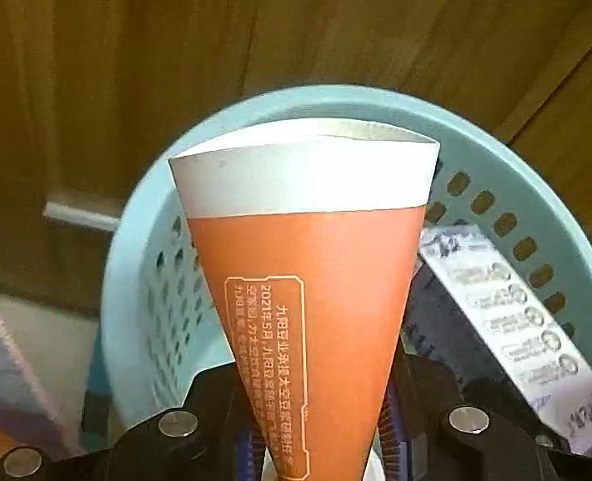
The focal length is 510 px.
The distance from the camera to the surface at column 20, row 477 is 0.067 metres.
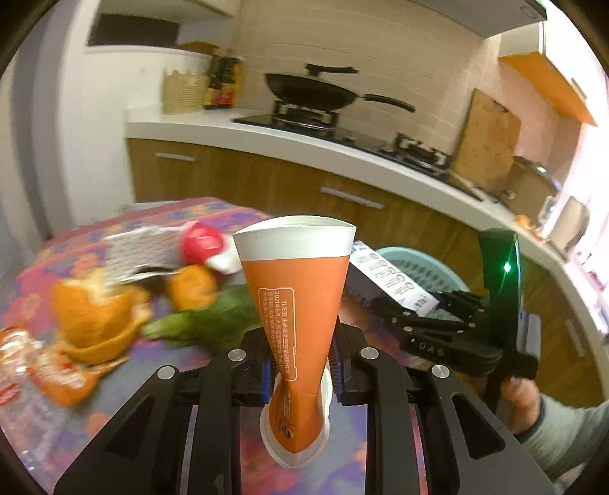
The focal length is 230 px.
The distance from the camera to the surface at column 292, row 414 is 0.078 metres.
